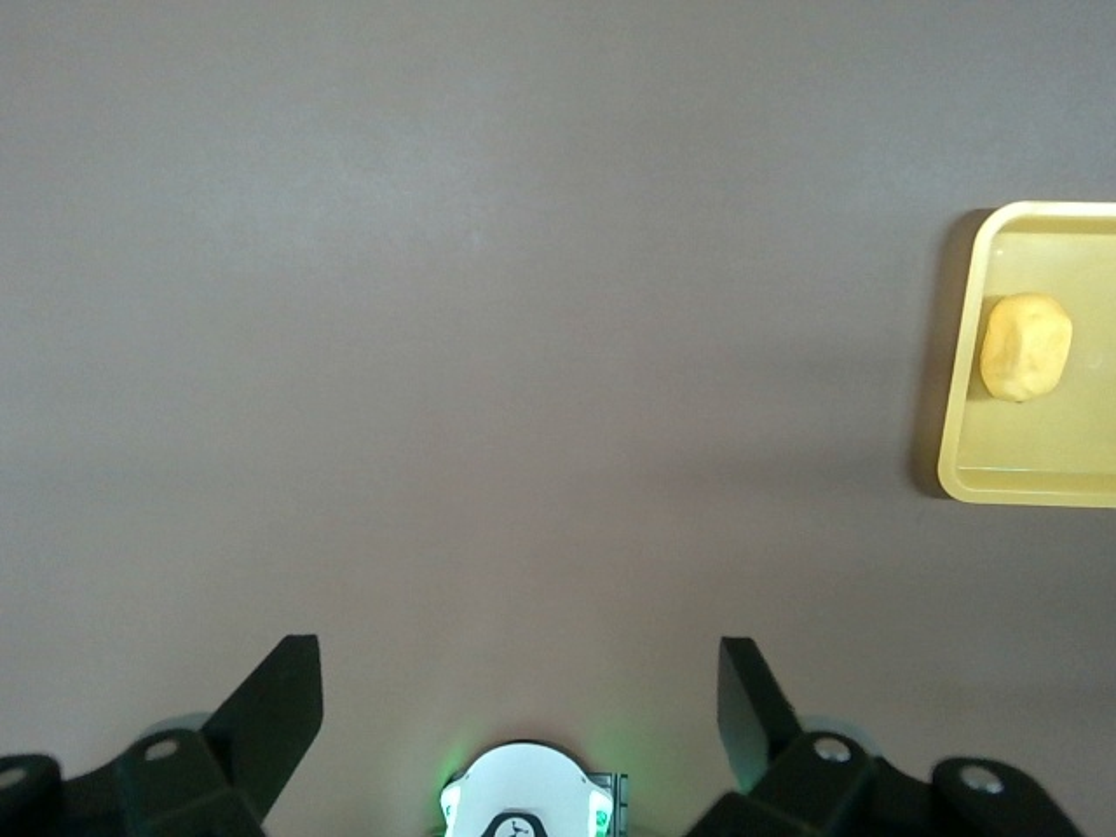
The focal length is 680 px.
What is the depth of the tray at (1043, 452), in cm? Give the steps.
True size ≈ 26.0 cm
Edge pixels: (1027, 203), (1027, 503)
Apparent size = 503 - 203 = 300 px
Distance = focal length * true size / apparent size = 680 * 26.0 / 300 = 58.9 cm
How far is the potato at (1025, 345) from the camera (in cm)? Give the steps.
True size ≈ 9.0 cm
Edge pixels: (1015, 401), (1036, 294)
Apparent size = sqrt((1036 - 1015)^2 + (401 - 294)^2) = 109 px
Distance = focal length * true size / apparent size = 680 * 9.0 / 109 = 56.1 cm
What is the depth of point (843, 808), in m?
0.091
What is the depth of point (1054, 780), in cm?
67.7
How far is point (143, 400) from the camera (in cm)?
64.8
